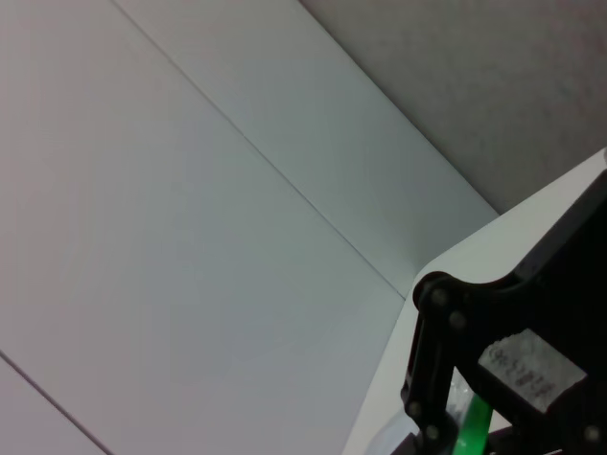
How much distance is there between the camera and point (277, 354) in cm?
55.5

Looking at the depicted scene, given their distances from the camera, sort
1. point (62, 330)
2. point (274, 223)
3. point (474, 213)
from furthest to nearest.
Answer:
1. point (474, 213)
2. point (274, 223)
3. point (62, 330)

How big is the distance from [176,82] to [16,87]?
161mm

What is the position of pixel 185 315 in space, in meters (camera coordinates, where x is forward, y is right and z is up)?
(0.513, -0.104, -0.078)

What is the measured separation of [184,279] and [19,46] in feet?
0.833

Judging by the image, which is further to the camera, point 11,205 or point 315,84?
point 315,84

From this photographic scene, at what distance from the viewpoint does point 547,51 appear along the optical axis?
0.747 meters

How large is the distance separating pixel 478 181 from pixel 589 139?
6.39 inches

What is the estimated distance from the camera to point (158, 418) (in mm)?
465

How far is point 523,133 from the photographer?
2.705ft

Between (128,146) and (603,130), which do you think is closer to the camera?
(128,146)

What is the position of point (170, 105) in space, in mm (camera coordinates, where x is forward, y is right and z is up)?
(596, -136, 124)

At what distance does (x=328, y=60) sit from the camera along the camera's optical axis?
79.5 cm

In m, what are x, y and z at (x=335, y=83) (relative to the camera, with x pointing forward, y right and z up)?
(0.785, 0.042, 0.193)

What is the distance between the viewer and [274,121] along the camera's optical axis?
686 mm

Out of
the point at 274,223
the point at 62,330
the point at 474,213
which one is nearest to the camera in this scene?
the point at 62,330

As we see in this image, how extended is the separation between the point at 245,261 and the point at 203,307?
70 millimetres

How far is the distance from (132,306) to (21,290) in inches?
3.37

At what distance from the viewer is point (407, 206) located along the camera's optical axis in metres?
0.786

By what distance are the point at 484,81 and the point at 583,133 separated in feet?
0.483

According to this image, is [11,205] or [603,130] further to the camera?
[603,130]

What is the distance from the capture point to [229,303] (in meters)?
0.545

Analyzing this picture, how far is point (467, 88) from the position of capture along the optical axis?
81.7cm
